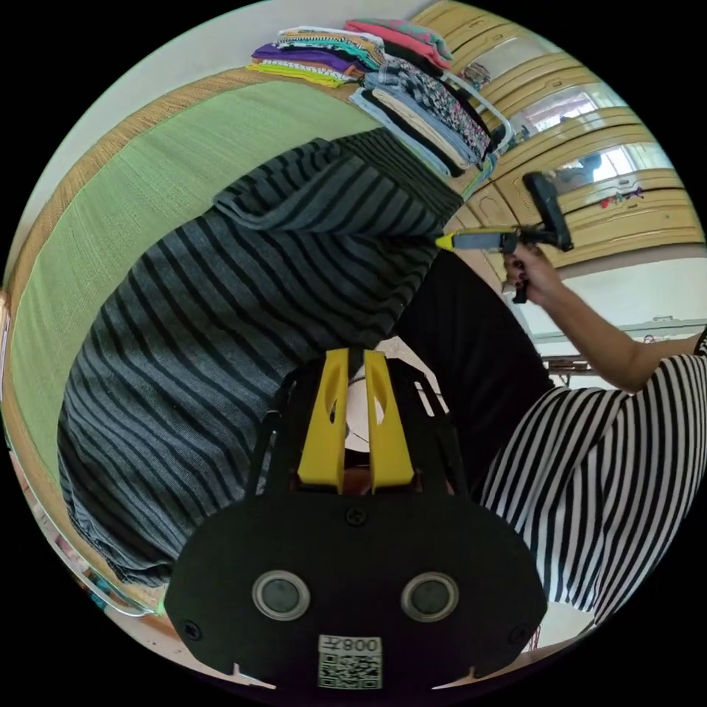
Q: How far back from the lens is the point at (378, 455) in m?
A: 0.069 m
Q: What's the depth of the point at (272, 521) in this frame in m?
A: 0.044 m
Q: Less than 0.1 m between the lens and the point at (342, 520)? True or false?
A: true
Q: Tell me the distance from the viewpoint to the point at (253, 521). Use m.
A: 0.043 m
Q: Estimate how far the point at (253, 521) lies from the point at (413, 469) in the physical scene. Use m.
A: 0.053 m
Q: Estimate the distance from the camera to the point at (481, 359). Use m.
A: 0.272 m
